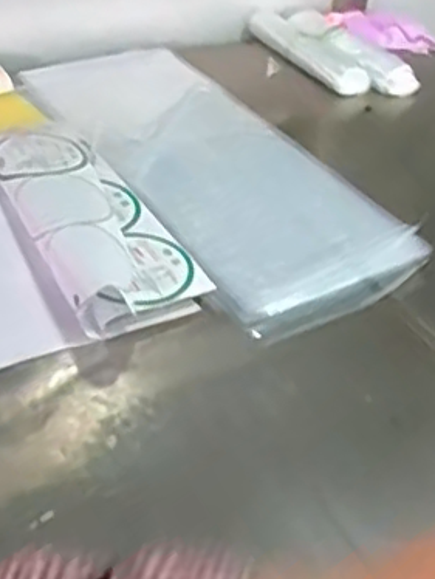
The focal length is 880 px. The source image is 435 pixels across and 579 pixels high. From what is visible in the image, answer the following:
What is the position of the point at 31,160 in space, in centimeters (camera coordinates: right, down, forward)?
(-30.9, -21.5, 145.7)

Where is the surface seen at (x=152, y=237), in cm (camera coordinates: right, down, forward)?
(-9.8, -7.8, 132.3)

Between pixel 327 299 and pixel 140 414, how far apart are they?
34.4 cm

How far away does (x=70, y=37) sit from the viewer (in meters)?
1.916

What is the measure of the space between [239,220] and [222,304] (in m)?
0.253

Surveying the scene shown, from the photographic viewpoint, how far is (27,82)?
5.730 ft

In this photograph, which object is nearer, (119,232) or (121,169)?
(119,232)

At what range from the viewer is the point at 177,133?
5.382 ft

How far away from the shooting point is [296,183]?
5.192ft

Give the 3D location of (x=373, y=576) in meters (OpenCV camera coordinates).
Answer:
(0.047, 0.086, 0.278)

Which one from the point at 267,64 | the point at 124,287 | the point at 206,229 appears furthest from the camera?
the point at 267,64

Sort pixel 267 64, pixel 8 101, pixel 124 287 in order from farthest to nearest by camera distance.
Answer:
pixel 267 64 > pixel 8 101 > pixel 124 287

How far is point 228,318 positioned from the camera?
4.082ft

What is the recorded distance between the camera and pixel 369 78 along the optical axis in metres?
1.856

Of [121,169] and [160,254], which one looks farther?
[121,169]

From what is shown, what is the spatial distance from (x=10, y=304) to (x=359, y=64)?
0.904 metres

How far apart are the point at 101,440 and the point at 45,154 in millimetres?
581

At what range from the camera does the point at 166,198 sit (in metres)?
1.434

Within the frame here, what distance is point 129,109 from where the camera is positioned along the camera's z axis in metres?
1.633

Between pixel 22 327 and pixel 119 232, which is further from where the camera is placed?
pixel 22 327

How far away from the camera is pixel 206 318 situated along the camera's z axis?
1244 millimetres

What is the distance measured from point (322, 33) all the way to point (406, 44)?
27.5cm

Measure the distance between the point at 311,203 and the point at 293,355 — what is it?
395 mm
